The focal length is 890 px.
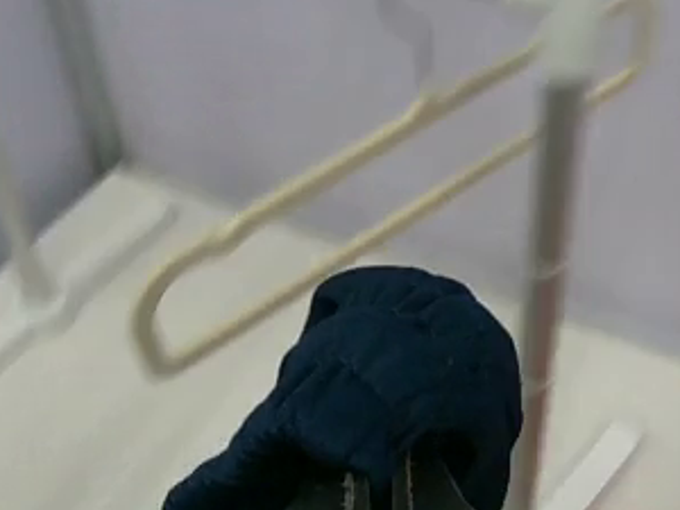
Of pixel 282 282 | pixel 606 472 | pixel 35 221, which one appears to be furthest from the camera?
pixel 35 221

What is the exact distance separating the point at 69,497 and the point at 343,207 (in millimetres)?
405

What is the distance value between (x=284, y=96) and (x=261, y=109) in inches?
1.53

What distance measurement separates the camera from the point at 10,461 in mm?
774

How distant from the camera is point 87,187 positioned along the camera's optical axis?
107.8 cm

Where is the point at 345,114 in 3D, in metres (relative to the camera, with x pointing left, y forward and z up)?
(-0.006, 0.872, 0.134)

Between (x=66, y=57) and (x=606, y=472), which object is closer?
(x=606, y=472)

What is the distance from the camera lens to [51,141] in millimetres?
1023

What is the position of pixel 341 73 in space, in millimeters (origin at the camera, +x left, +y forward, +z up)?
(-2, 845, 167)

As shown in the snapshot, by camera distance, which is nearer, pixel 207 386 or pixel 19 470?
pixel 19 470

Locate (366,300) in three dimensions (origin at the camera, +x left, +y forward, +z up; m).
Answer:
(-0.004, 0.138, -0.007)

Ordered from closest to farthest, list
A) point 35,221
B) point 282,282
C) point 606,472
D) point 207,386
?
point 606,472
point 207,386
point 282,282
point 35,221

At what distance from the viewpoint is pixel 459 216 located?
88.2 centimetres

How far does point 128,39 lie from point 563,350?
0.551m

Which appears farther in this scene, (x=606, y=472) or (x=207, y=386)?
(x=207, y=386)

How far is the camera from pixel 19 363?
85.4cm

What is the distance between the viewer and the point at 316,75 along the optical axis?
861mm

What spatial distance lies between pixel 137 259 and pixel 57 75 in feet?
0.737

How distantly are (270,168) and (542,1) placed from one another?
0.653 meters

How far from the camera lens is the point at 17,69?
3.110ft

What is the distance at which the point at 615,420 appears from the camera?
779mm

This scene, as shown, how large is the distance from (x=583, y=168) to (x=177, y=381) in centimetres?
41.6

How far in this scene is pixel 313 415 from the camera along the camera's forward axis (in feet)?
0.394
